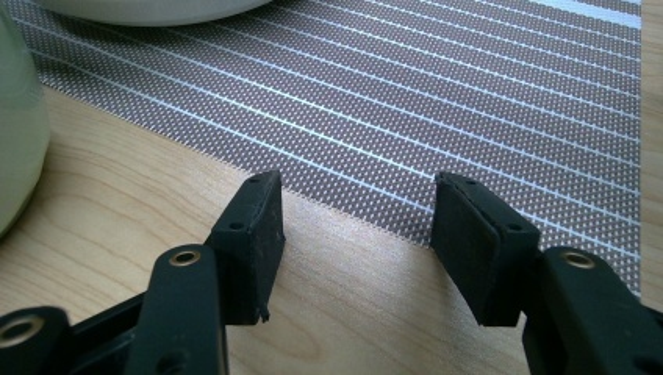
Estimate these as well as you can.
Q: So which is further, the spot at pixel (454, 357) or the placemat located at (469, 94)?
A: placemat located at (469, 94)
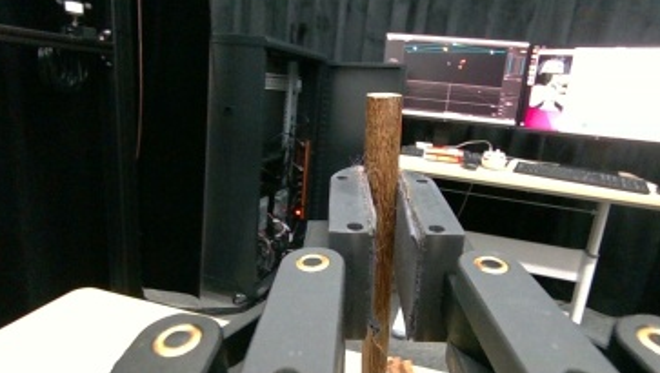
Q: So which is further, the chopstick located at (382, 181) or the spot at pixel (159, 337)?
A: chopstick located at (382, 181)
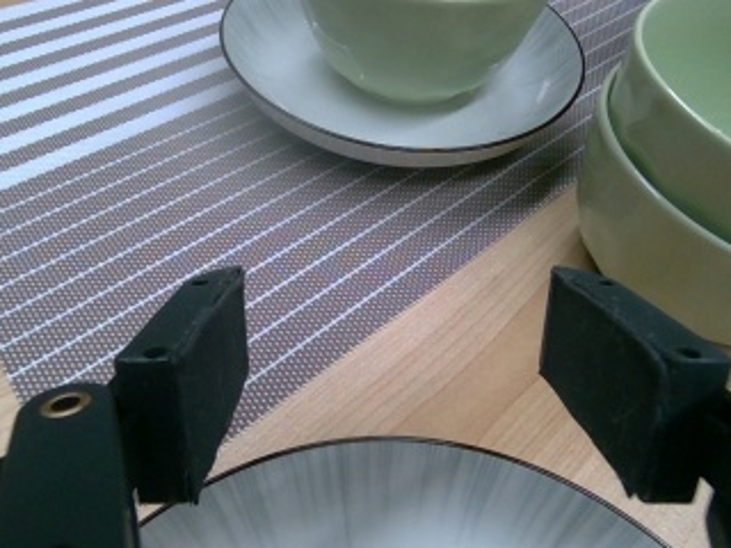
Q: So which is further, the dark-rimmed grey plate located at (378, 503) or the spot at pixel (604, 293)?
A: dark-rimmed grey plate located at (378, 503)
